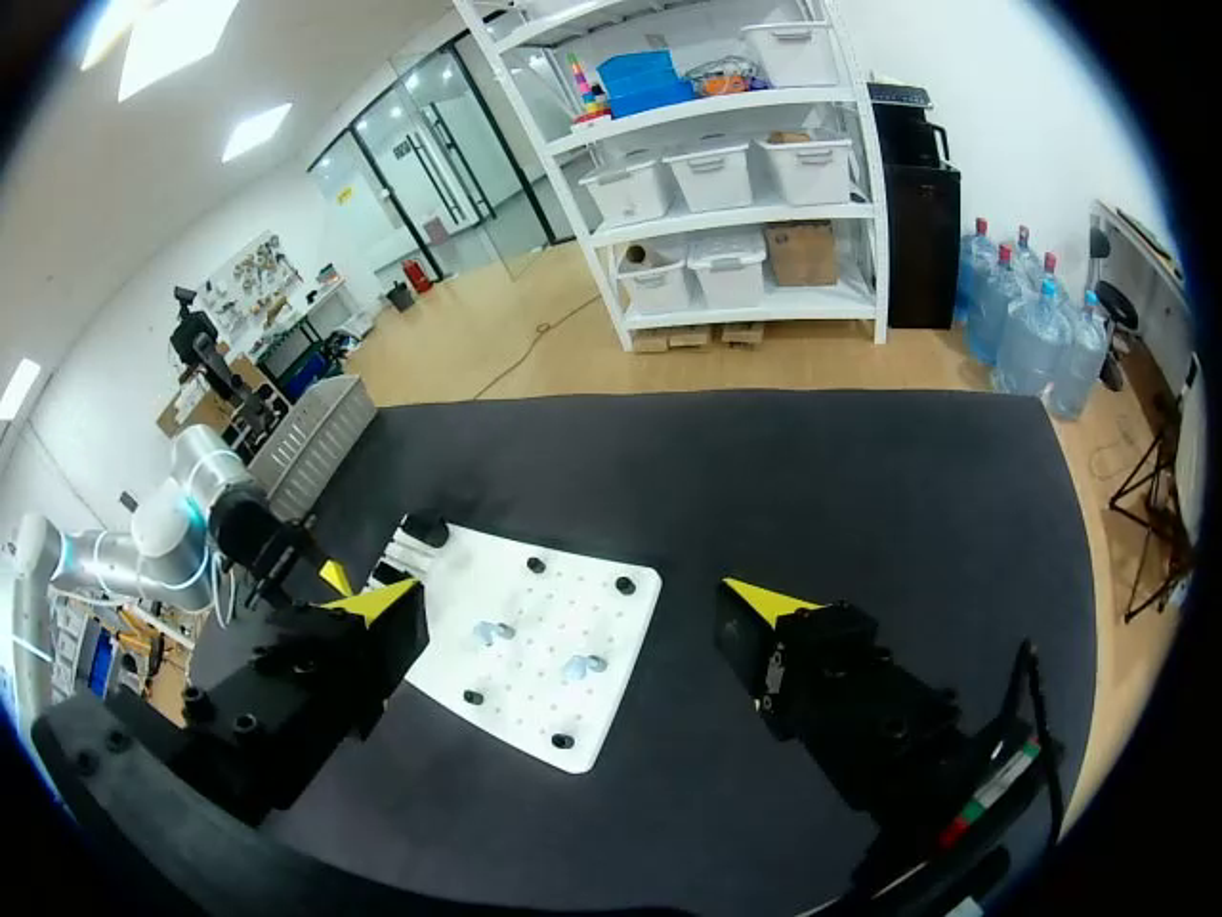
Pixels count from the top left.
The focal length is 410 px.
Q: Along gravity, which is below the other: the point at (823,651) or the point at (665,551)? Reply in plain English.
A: The point at (665,551) is lower.
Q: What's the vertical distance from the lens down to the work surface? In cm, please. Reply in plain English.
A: It's 27.4 cm up.
